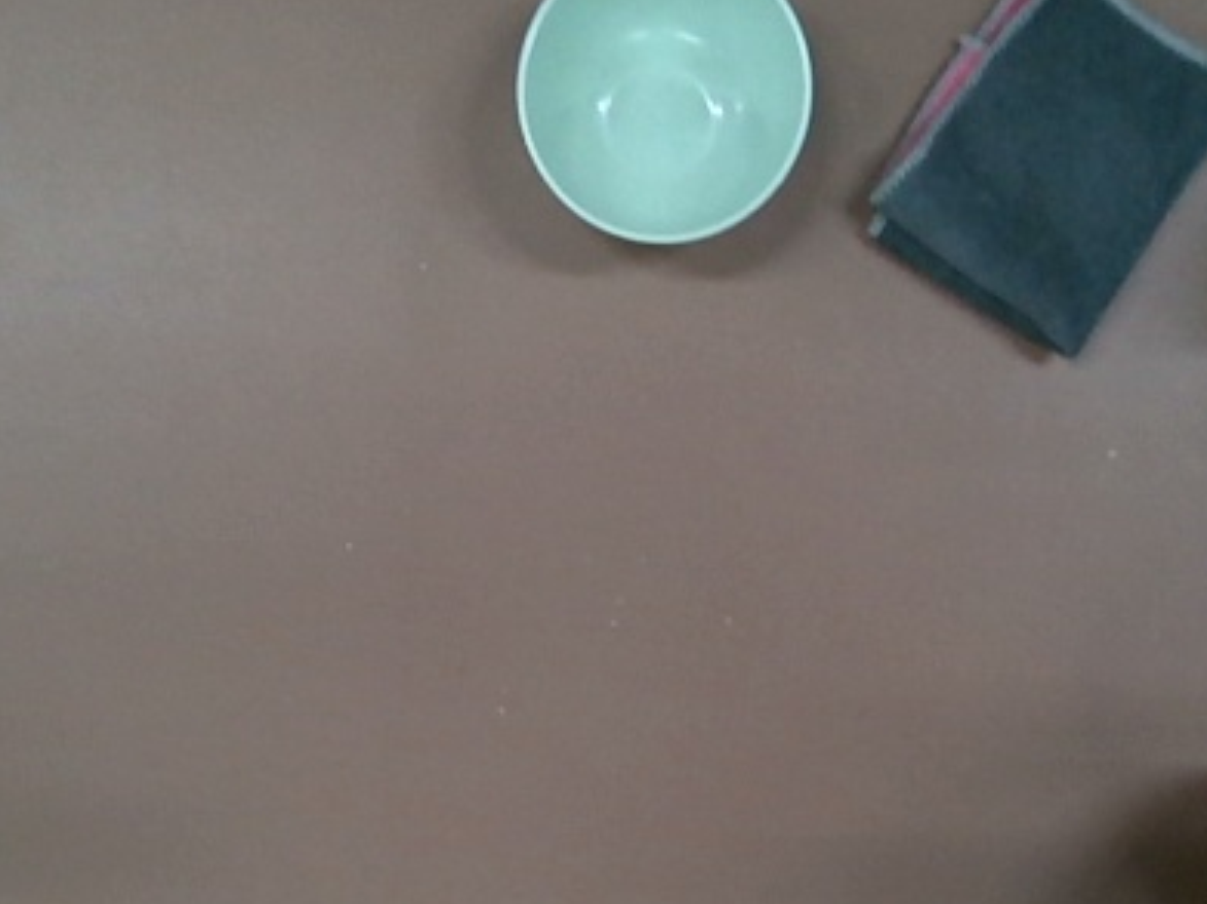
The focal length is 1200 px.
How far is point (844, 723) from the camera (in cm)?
58.9
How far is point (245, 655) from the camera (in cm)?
58.5
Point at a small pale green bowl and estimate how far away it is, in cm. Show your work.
Pixel: (665, 69)
Endpoints: (517, 87), (810, 87)
Span in pixels = 810 - 517 = 293 px
Physical span ≈ 12.2 cm
Distance from the camera = focal length · physical span / span in pixels = 1200 · 12.2 / 293 = 50.0 cm
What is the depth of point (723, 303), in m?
0.555
